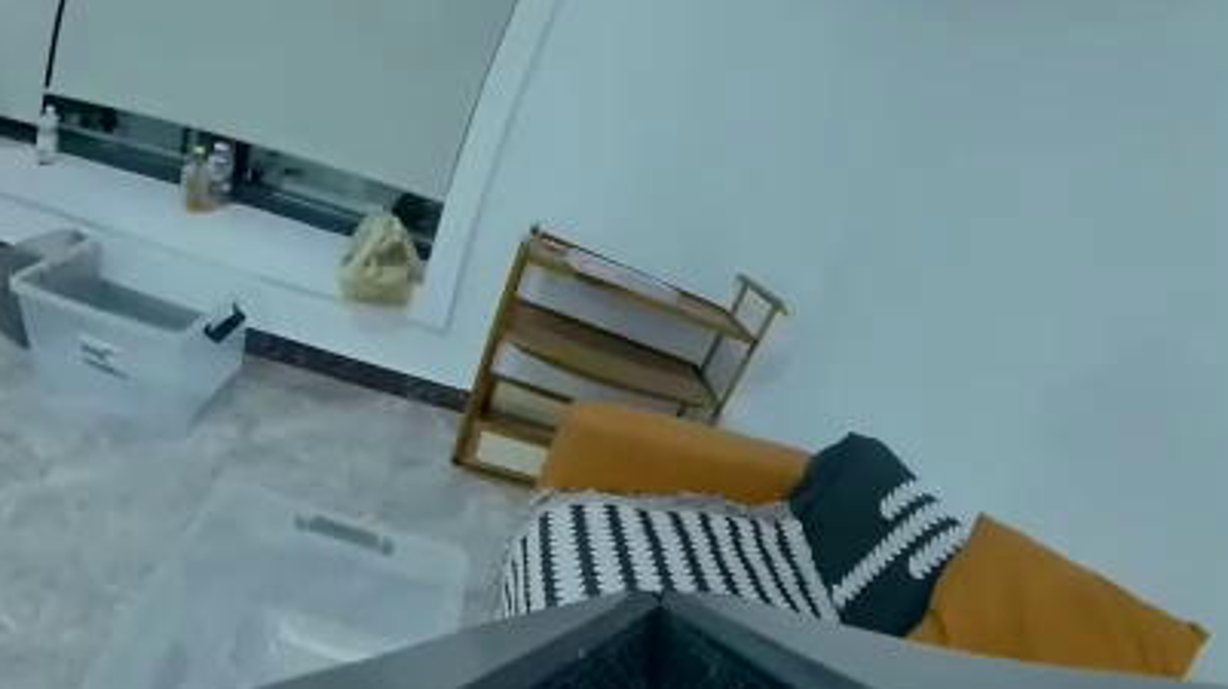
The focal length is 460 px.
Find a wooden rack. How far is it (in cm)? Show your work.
Pixel: (586, 323)
Edges: (487, 336), (722, 407)
Apparent size = sqrt((722 - 487)**2 + (407 - 336)**2) = 245 px
True size ~ 68.6 cm
Distance from the camera = focal length * true size / apparent size = 460 * 68.6 / 245 = 128.8 cm
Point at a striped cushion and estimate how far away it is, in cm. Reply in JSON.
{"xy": [577, 546], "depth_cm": 72.0}
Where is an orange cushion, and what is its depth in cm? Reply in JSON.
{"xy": [1005, 595], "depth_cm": 52.0}
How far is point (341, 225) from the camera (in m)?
1.325
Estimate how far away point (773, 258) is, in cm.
145.5
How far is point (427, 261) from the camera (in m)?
1.243
